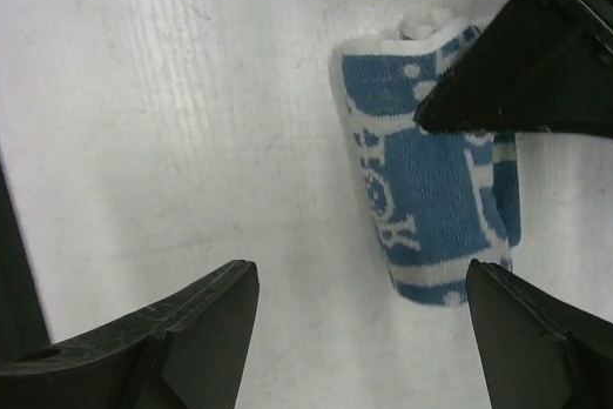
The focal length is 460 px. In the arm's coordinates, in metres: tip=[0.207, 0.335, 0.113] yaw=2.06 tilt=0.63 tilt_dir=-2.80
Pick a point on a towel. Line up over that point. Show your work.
Towel: pixel (442, 190)
Spot straight below the gripper: (335, 195)
Gap right in the picture ~ 0.045 m
Gap up in the picture ~ 0.011 m
Picture right, in the arm's axes = (cos(yaw), sin(yaw)) = (cos(2.06), sin(2.06)) = (-0.470, 0.883)
Picture up, in the arm's axes = (-sin(yaw), cos(yaw)) = (-0.883, -0.470)
Move = gap right * picture right + gap up * picture up = 0.045 * (-0.470, 0.883) + 0.011 * (-0.883, -0.470) = (-0.031, 0.035) m
Target = tip + move = (0.207, 0.335) + (-0.031, 0.035) = (0.176, 0.370) m
Length of the move = sqrt((-0.031)**2 + 0.035**2) = 0.047 m
Lined up before moving (within 0.02 m)? 0.047 >= 0.02, so no
